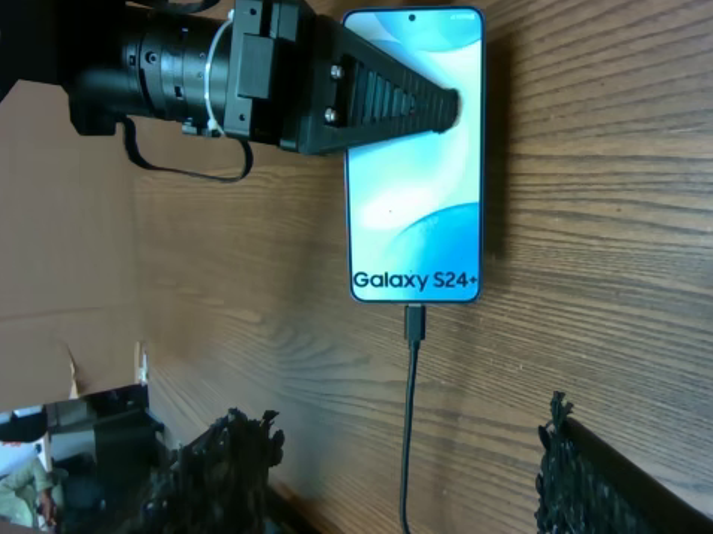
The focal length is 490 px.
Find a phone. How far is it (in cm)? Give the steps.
Position in the image: (412, 175)
Edges: (346, 154), (482, 154)
Apparent span = 482 - 346 = 136 px
Actual span: about 7.4 cm
Distance from the camera = focal length * actual span / apparent span = 490 * 7.4 / 136 = 26.7 cm
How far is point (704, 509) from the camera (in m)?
0.23
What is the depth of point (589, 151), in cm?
25.3
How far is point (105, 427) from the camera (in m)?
3.23
